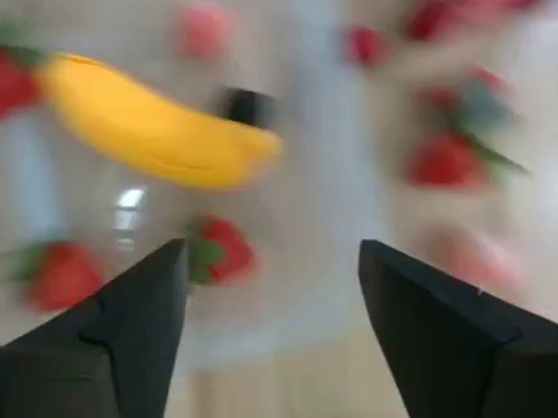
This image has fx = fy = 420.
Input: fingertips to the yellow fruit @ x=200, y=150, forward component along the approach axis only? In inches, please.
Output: 2.7 in ahead.
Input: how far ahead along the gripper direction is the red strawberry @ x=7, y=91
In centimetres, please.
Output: Around 8.2 cm forward.
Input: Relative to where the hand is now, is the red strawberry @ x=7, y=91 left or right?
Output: Left.
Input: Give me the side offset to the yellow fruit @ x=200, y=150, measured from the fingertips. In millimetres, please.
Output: Around 29 mm to the left.
